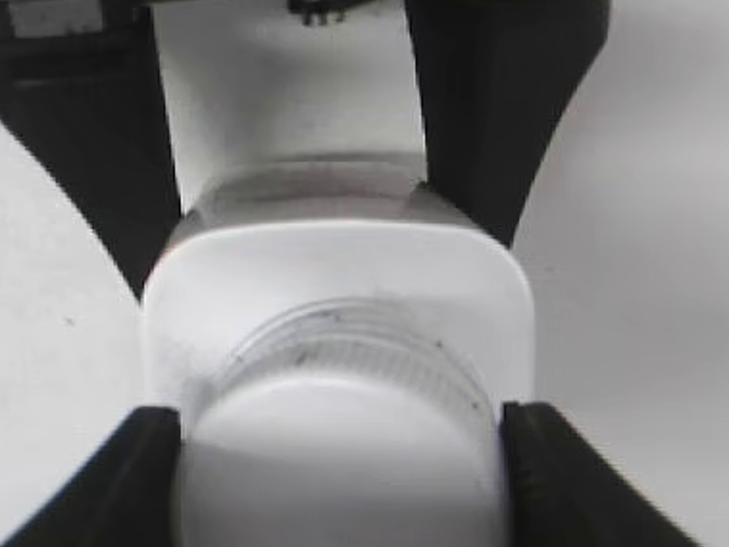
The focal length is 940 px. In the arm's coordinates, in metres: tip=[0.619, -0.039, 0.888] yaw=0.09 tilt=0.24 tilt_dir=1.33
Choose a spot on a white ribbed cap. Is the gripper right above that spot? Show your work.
White ribbed cap: at (339, 519)
Going straight down, the gripper lands at: (343, 478)
Gap right in the picture ≈ -0.002 m
Gap up in the picture ≈ 0.007 m, ignoring height (the point only appears below the landing spot because of the viewpoint)
Picture right, in the arm's axes = (cos(yaw), sin(yaw)) = (cos(0.09), sin(0.09)) = (0.996, 0.090)
Picture up, in the arm's axes = (-sin(yaw), cos(yaw)) = (-0.090, 0.996)
Move = gap right × picture right + gap up × picture up = -0.002 × (0.996, 0.090) + 0.007 × (-0.090, 0.996) = (-0.003, 0.007) m
Goal = tip + move = (0.619, -0.039) + (-0.003, 0.007) = (0.616, -0.032) m
Length of the move = √((-0.003)² + 0.007²) = 0.008 m
Lined up (within 0.02 m)? 0.008 < 0.02, so yes
